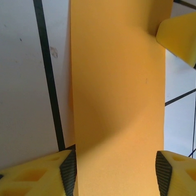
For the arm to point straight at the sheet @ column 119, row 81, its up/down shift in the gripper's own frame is 3cm up.
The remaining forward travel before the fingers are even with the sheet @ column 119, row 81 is 4cm.
